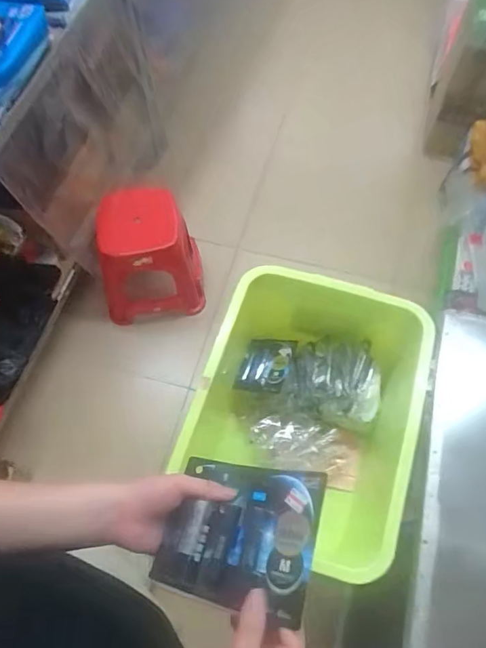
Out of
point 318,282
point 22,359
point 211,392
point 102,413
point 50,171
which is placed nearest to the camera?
point 318,282

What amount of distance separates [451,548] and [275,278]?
554 mm

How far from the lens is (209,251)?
1810mm

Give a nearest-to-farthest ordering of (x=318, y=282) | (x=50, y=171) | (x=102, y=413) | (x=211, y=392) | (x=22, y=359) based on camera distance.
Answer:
(x=318, y=282) → (x=211, y=392) → (x=50, y=171) → (x=22, y=359) → (x=102, y=413)

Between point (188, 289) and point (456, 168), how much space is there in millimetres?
1199

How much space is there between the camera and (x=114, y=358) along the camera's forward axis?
5.657 feet

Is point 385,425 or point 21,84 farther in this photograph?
point 21,84

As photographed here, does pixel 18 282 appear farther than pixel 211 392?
Yes

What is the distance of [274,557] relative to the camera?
418 millimetres

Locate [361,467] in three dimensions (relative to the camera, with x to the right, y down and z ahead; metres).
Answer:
(0.253, 0.306, 0.999)

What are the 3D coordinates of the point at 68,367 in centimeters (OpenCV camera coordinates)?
(-63.8, 16.1, 171.0)

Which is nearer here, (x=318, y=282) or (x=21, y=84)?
(x=318, y=282)

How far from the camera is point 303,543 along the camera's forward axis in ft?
1.337

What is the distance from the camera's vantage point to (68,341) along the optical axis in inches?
67.36

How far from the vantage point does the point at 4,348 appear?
135.7 centimetres

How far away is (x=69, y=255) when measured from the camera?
5.060 feet

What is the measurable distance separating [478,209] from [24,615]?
1.867m

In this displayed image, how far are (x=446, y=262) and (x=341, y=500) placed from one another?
1.028 m

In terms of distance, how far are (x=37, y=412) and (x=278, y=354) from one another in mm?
1074

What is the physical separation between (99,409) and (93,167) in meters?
0.835

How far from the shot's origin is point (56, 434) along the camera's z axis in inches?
65.80

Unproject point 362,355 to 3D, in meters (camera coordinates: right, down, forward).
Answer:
(0.243, 0.065, 0.966)

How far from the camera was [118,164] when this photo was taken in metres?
1.646
